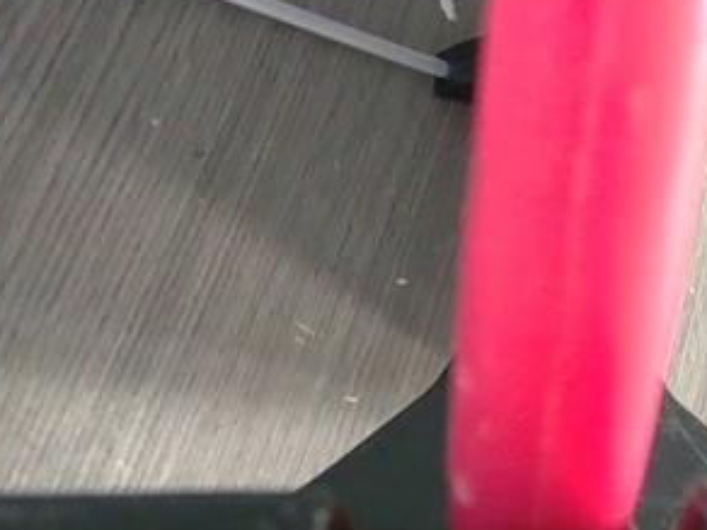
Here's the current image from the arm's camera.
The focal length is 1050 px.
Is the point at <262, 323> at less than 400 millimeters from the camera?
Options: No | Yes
Yes
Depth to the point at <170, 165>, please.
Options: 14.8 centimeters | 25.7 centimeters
25.7 centimeters
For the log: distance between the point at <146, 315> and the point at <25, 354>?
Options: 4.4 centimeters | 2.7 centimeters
2.7 centimeters
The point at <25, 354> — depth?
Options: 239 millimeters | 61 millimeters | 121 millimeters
239 millimeters
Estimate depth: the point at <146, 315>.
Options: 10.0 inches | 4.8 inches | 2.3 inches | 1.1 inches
10.0 inches
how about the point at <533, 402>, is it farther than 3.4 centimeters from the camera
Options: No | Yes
Yes
